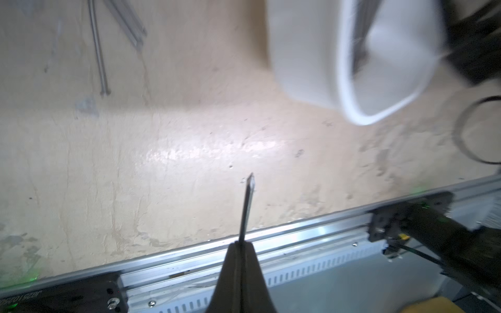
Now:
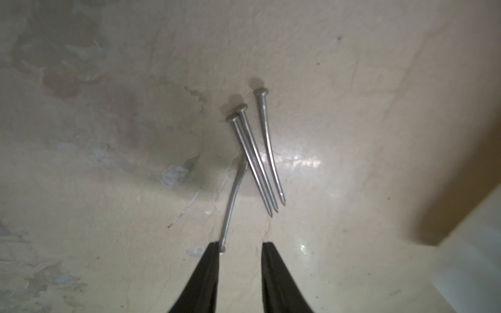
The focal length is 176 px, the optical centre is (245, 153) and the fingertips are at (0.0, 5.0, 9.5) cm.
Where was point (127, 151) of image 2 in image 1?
out of view
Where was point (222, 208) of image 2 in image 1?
[90, 42]
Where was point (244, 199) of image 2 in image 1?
[107, 30]
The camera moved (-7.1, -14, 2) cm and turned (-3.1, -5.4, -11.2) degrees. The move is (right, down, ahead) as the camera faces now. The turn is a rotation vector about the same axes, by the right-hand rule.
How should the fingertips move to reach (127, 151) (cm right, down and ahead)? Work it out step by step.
Same point in image 1: out of view, so can't triangulate
Depth ~ 9.3 cm
Right of the camera = (x - centre x) * depth / focal length = (127 - 245) * 9.3 / 176 = -6.2 cm
Down from the camera = (y - centre y) * depth / focal length = (151 - 153) * 9.3 / 176 = -0.1 cm
Offset = (right, down, depth) - fingertips = (-6.2, -0.1, 9.3) - (0.0, 5.0, 9.5) = (-6.2, -5.1, -0.2) cm
Is that point where the fingertips would close? no
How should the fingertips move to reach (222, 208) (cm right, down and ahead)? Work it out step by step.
Same point in image 1: (90, 42)
Lens distortion: small
With the camera's turn undone = (90, 42) rotated by (3.1, 5.4, 11.2) degrees = (136, 11)
Disparity in y = 11 - 208 = -197 px
Pixels from centre = 11 - 153 = -142 px
Depth = (focal length * move down - pixels from centre * move ahead) / disparity = (176 * (-14) - (-142) * 2) / (-197) = (-2464 - (-284)) / (-197) = -2180 / (-197) = 11.1 cm
Right of the camera ~ -1.4 cm
Down from the camera ~ 3.3 cm
Offset = (right, down, depth) - fingertips = (-1.4, 3.3, 11.1) - (0.0, 5.0, 9.5) = (-1.4, -1.7, 1.6) cm
Is that point where the fingertips would close? no
